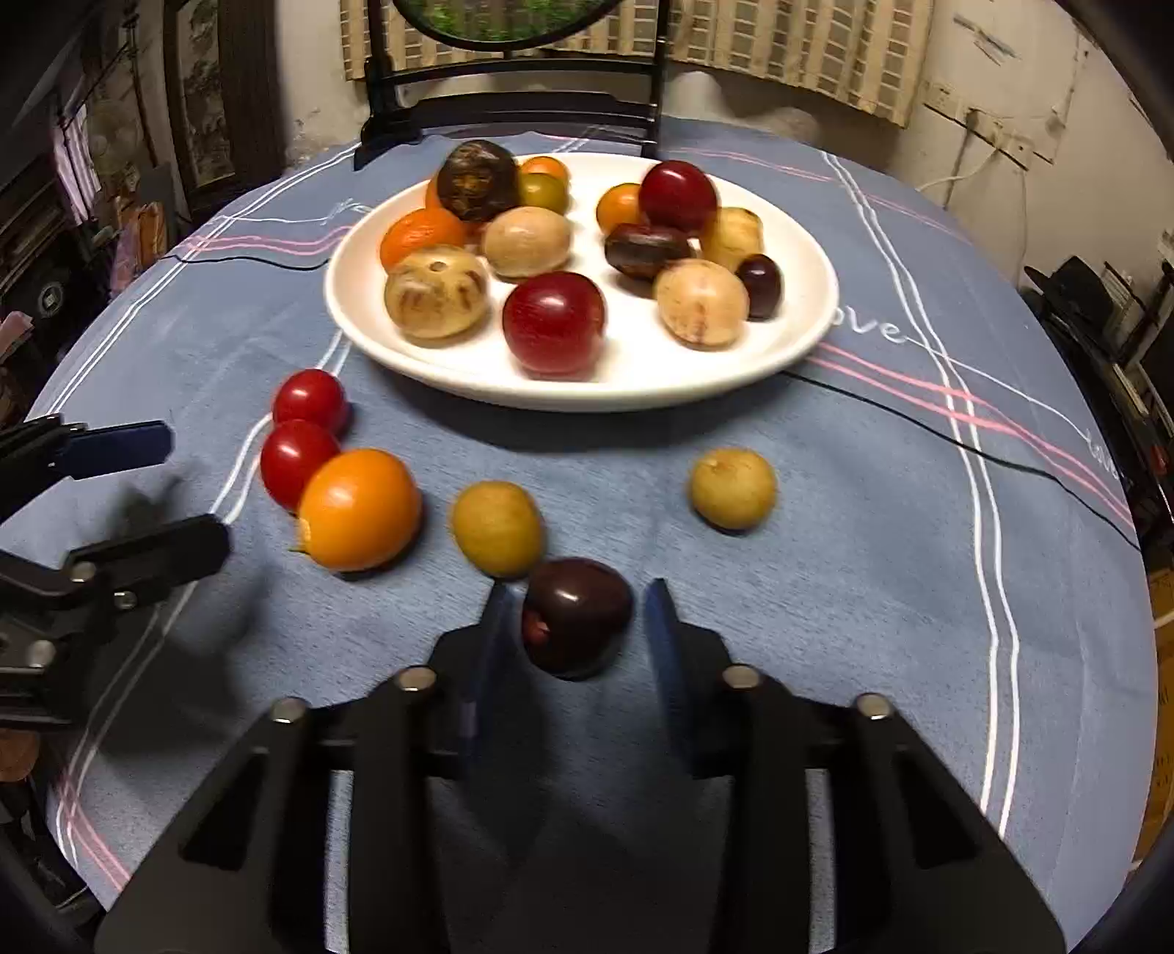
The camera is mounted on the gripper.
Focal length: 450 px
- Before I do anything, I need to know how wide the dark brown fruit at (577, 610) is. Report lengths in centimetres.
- Best guess: 2.5 centimetres.
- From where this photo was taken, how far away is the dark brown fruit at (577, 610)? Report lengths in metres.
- Somewhere near 0.100 metres.
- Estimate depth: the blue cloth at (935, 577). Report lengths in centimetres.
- That's 12.6 centimetres.
